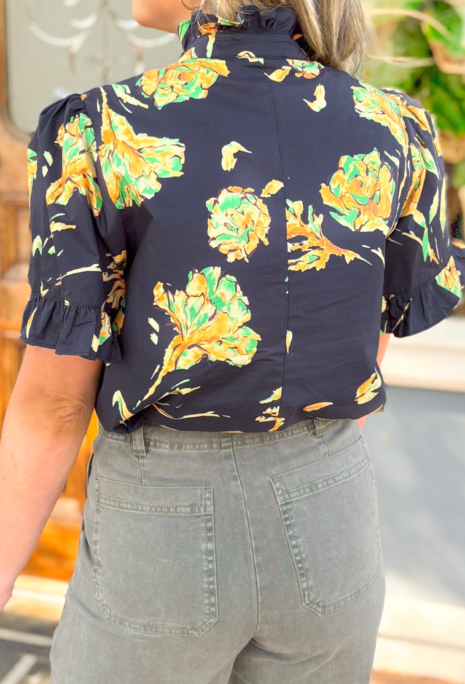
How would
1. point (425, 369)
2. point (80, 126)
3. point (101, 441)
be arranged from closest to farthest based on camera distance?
1. point (80, 126)
2. point (101, 441)
3. point (425, 369)

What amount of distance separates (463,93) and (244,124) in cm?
193

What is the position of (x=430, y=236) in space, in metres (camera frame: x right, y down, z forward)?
(0.26, -0.14, 1.29)

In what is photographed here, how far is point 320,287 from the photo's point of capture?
3.66 ft

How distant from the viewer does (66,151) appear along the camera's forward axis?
108 centimetres

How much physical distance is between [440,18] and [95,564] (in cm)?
210

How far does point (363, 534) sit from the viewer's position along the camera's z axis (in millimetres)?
1293

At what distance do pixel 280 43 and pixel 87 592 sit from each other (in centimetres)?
73

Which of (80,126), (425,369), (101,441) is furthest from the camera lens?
(425,369)

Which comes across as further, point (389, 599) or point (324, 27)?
point (389, 599)

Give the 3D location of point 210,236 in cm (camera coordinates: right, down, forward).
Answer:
(-2, -12, 107)

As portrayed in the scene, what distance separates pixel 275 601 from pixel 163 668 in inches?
6.5

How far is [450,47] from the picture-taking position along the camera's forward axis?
2.81 m

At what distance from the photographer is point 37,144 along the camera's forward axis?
43.6 inches

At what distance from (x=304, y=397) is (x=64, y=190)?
37 centimetres

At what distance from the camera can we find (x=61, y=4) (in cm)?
279

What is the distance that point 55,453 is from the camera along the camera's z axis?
1219 mm

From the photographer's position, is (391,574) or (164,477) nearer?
(164,477)

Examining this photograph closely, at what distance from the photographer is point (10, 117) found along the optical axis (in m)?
2.88

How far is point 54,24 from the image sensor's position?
281 cm

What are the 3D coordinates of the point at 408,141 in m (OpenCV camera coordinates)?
(0.22, -0.25, 1.24)

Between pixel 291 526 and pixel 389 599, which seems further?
pixel 389 599

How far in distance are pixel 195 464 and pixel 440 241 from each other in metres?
0.45
